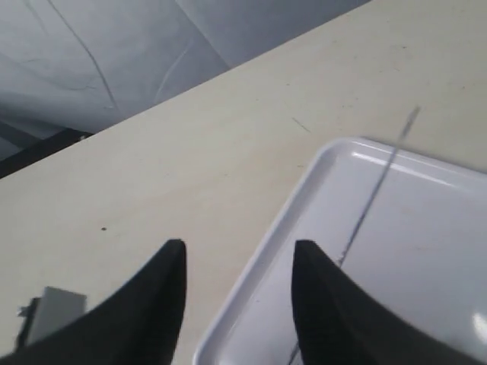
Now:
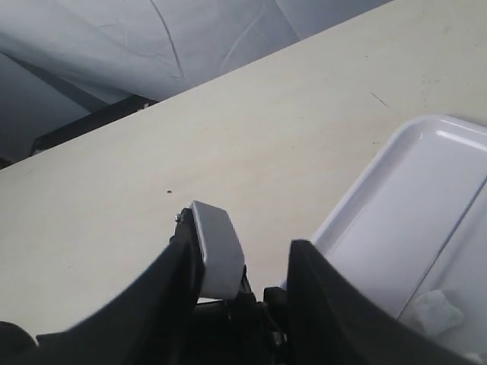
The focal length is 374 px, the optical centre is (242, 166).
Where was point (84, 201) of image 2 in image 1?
[13, 247]
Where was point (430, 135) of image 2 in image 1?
[345, 157]
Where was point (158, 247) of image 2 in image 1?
[94, 290]
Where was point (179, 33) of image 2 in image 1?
[109, 65]
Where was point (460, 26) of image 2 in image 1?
[366, 55]
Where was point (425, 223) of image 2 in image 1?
[347, 241]
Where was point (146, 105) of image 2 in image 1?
[82, 137]
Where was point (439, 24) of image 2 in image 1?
[348, 53]
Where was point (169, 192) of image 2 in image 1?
[103, 229]
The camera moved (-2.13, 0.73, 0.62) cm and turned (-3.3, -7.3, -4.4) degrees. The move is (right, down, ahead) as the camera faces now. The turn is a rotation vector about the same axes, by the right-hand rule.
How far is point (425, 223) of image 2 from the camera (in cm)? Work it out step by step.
Same point in image 1: (347, 241)
Lens distortion: small
With the camera's turn undone = (347, 241) rotated by (3.3, 7.3, 4.4) degrees = (394, 232)
Parallax in x = 394 - 425 = -31 px
Pixels from centre = 394 - 242 = 152 px
Depth = (focal length · move right - pixels from centre · move ahead) / parallax = (374 · (-2.13) - 152 · 0.62) / (-31) = (-796.62 - 94.24) / (-31) = -890.86 / (-31) = 28.7 cm
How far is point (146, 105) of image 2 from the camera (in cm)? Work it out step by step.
Same point in image 1: (82, 137)
Lens distortion: small
With the camera's turn undone = (82, 137) rotated by (3.3, 7.3, 4.4) degrees = (138, 107)
Parallax in x = 138 - 146 = -8 px, too small to triangulate
Depth ≈ 101.1 cm
